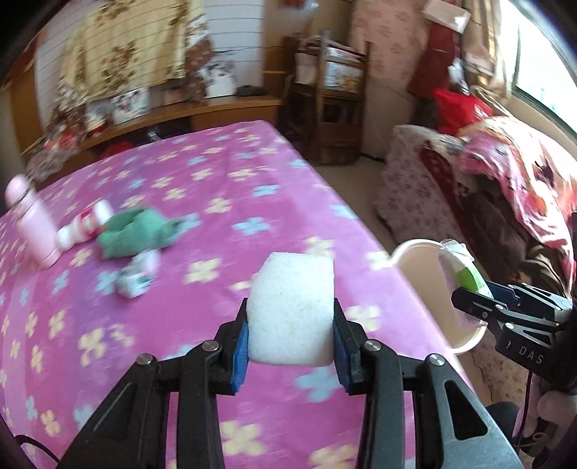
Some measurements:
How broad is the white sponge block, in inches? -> roughly 1.6 in
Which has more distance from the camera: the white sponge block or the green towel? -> It's the green towel.
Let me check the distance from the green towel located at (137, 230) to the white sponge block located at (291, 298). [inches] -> Roughly 8.8 in.
